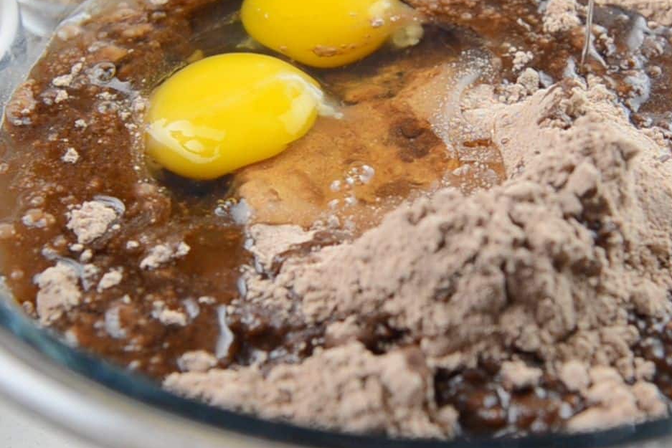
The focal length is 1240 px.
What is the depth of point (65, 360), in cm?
20.9
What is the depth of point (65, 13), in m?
0.315
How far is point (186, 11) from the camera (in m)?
0.310
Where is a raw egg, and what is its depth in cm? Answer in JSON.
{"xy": [327, 13], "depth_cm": 30.3}
